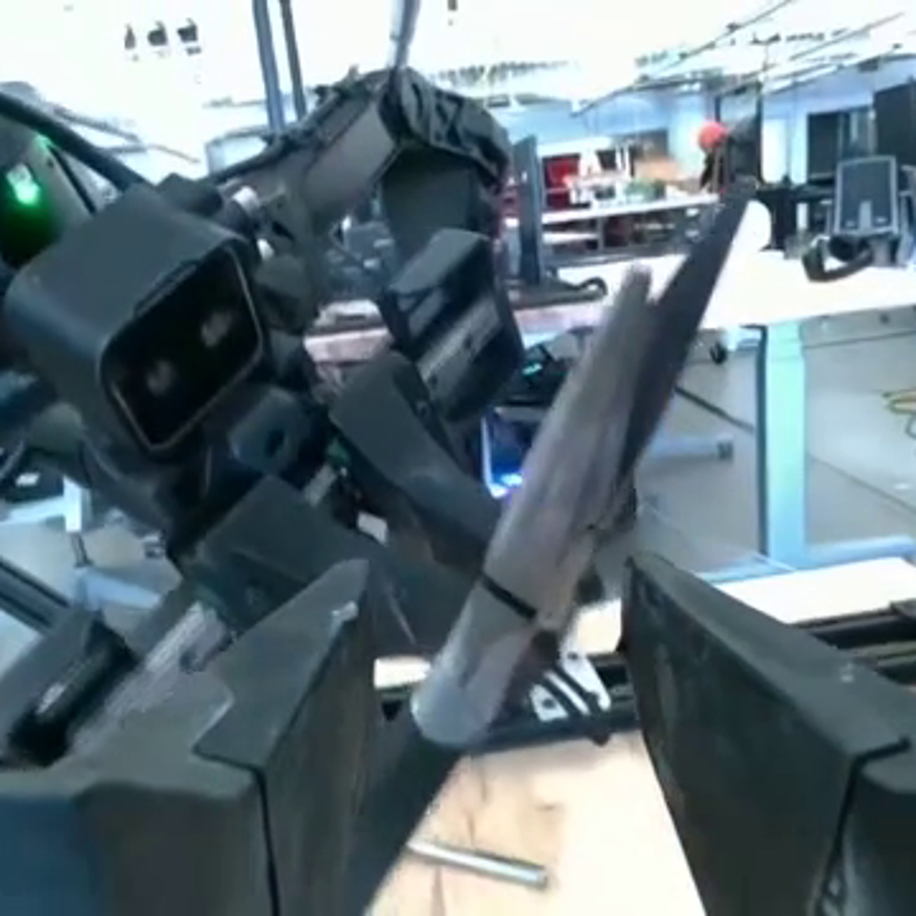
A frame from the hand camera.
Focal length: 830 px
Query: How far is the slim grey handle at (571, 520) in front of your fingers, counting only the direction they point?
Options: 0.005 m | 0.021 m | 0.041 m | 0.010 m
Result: 0.021 m
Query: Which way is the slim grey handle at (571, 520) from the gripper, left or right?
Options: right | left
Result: right
